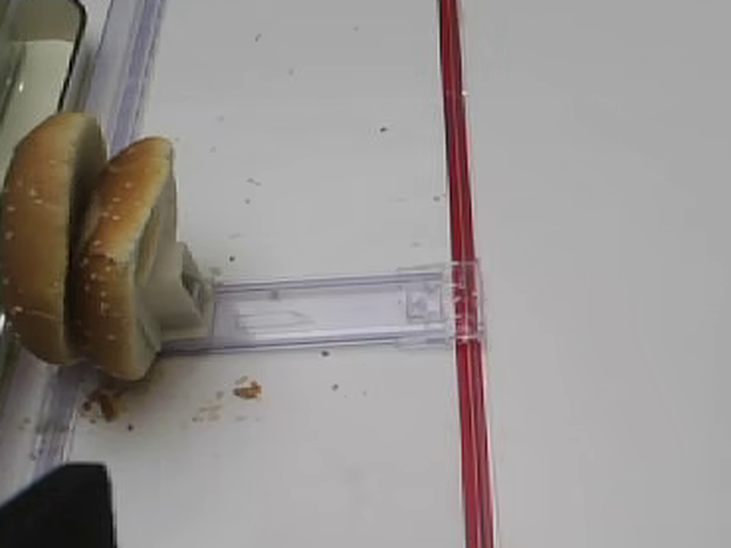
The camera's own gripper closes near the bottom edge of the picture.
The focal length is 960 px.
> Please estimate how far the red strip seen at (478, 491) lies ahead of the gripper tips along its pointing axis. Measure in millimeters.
204 millimeters along the approach axis.
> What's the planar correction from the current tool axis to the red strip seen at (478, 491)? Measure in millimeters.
Go 11 millimeters to the right and 133 millimeters down.
